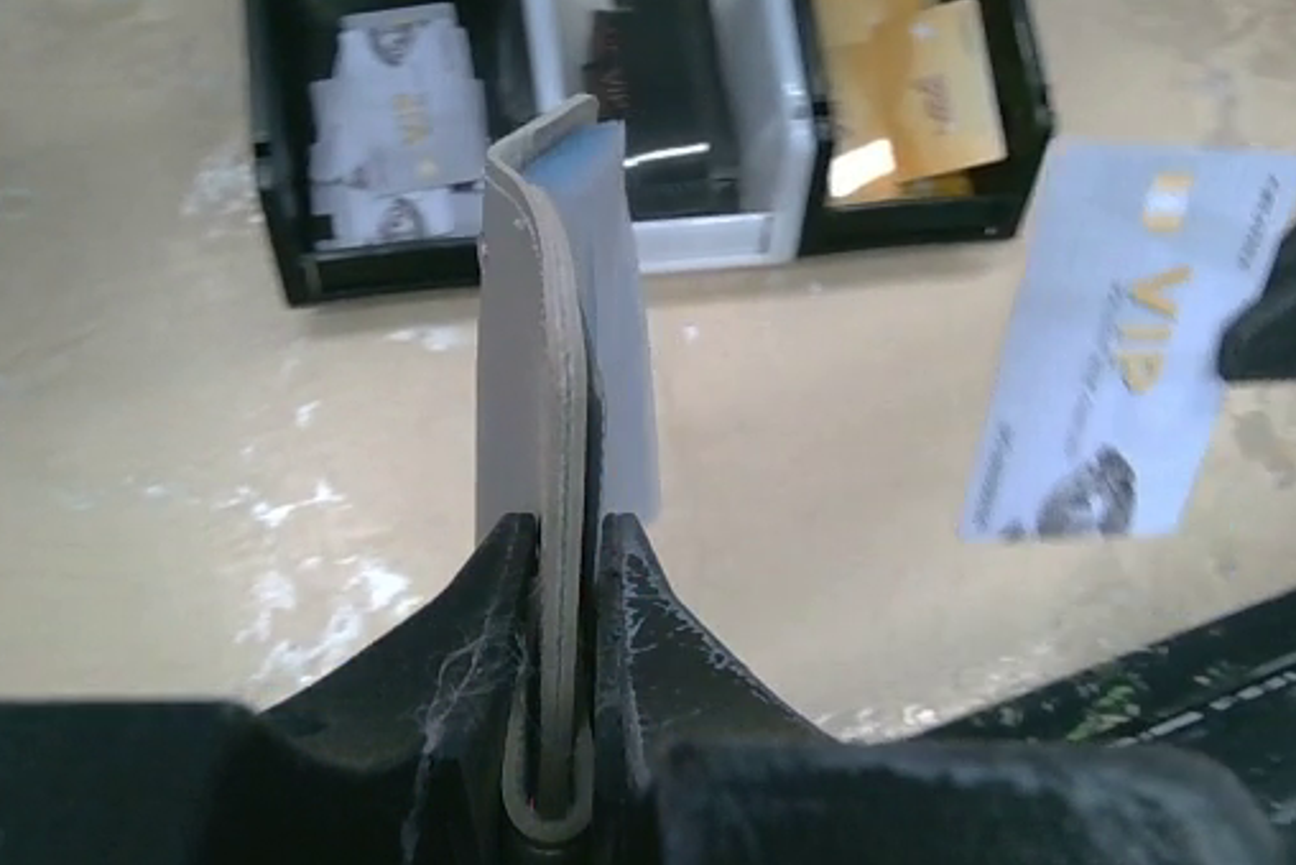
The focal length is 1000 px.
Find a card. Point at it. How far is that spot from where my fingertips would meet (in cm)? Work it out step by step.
Where the fingertips would meet: pixel (575, 535), depth ~ 14.8 cm
Card: pixel (1154, 238), depth ~ 18.6 cm
Forward = object depth - fingertip depth = 18.6 - 14.8 = 3.8 cm
Right of the fingertips ~ 10.7 cm
Down from the fingertips ~ -4.9 cm
Distance = sqrt(forward**2 + right**2 + down**2) = sqrt(3.8**2 + 10.7**2 + (-4.9)**2) = 12.4 cm
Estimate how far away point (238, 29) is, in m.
0.494
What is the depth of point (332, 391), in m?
0.475
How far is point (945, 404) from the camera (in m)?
0.520
